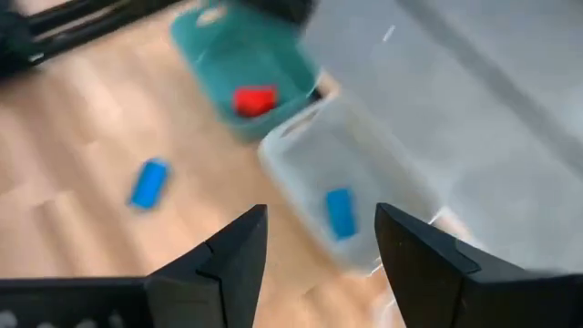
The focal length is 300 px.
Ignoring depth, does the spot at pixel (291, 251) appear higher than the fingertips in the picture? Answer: no
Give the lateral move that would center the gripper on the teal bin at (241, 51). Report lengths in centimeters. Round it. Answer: left by 10 centimeters
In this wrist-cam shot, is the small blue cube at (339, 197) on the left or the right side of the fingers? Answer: right
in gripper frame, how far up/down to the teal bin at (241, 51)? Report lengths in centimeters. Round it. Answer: up by 6 centimeters
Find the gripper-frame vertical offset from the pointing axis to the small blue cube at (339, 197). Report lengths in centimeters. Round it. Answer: down by 13 centimeters
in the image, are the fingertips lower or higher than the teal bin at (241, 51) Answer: lower
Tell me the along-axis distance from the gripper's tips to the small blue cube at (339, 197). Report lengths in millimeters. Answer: 264 millimeters
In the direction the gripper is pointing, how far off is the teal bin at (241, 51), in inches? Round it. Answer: 17 inches
